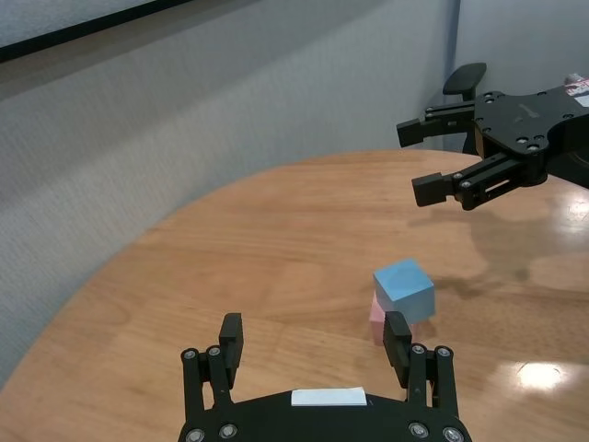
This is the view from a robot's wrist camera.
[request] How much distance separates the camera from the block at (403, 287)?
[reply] 9.3 in.
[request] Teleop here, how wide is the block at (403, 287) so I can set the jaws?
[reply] 1.6 in.
